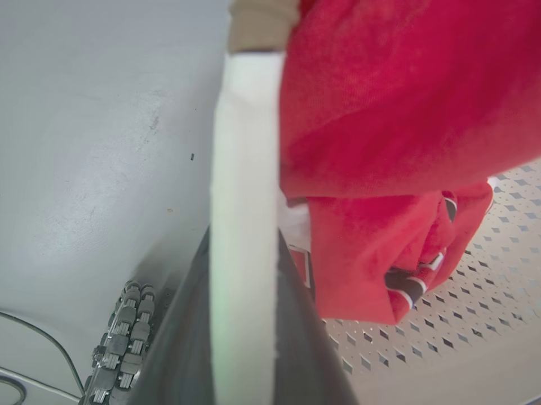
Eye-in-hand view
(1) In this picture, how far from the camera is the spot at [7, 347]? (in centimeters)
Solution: Its depth is about 44.2cm.
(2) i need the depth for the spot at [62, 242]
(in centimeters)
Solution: Looks like 39.8cm.
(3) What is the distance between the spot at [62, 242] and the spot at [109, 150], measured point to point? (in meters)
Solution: Around 0.166m.
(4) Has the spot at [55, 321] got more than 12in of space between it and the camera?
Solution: yes
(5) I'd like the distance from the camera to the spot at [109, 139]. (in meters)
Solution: It's about 0.367m away.
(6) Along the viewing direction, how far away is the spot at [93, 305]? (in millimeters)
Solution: Roughly 449mm from the viewpoint.
